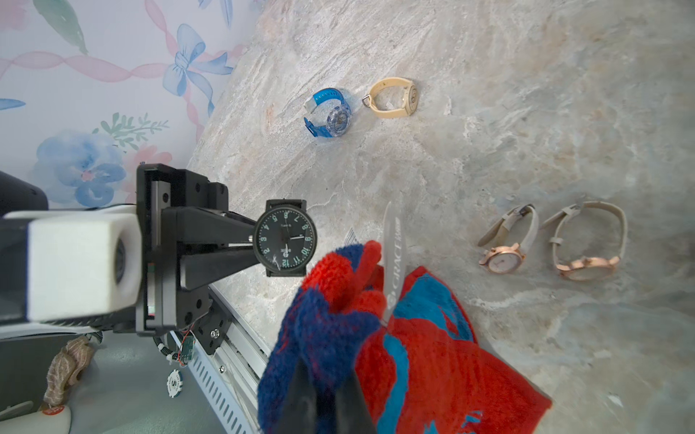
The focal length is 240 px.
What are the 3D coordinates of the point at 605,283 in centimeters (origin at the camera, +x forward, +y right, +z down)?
(20.4, 22.9, 5.2)

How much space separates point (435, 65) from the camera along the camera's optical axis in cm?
32.8

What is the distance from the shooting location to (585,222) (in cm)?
21.8

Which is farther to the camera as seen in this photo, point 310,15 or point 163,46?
point 163,46

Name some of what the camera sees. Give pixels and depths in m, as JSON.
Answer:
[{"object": "black watch", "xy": [285, 238], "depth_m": 0.150}]

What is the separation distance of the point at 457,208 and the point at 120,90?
664mm

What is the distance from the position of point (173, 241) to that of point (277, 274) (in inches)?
2.52

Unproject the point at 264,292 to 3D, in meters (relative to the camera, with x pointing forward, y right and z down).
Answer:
(0.377, -0.104, 0.109)

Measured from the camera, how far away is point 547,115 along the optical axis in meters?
0.251

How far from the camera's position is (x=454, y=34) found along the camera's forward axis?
0.324 m

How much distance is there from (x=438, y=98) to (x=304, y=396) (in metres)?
0.343

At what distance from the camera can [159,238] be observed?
150mm

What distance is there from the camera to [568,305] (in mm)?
211

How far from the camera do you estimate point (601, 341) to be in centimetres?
19.8

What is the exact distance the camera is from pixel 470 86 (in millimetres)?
298

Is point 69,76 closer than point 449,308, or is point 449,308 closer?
point 449,308

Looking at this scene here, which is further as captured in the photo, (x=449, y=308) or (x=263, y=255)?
(x=449, y=308)

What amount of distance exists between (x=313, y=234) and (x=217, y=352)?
35.2 cm
